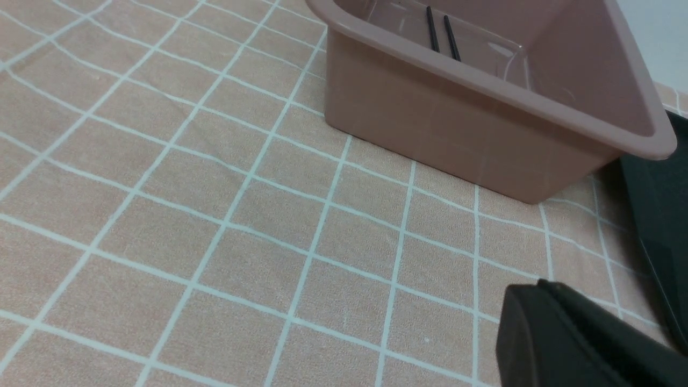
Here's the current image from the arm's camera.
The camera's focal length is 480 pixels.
Relative to the camera, the point at (301, 310) sits at a depth of 9 inches.
Between the point at (388, 288) and the point at (424, 206), the greater distance from the camera belongs to the point at (424, 206).
The point at (635, 106) is at a depth of 12 inches.
The distance separating the point at (109, 66) and the point at (301, 310) is roughly 8 inches.
Looking through the camera, the point at (183, 306) is about 9 inches away.
The depth of the point at (632, 343) is 4 inches.
The real-world distance between the point at (388, 288) and the point at (635, 106) is approximately 8 inches.
The picture puts the point at (109, 66) at a depth of 12 inches.
